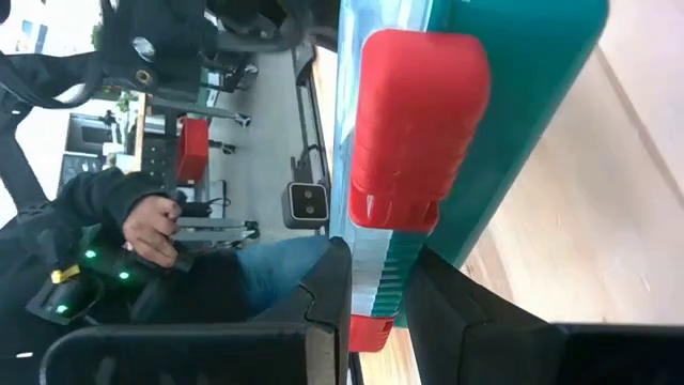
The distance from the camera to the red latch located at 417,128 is five centimetres.
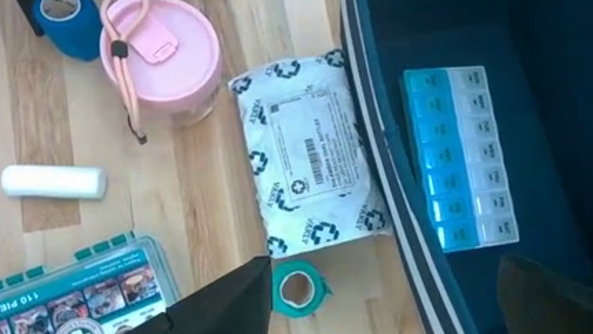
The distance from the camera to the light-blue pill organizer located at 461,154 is forty-three centimetres.
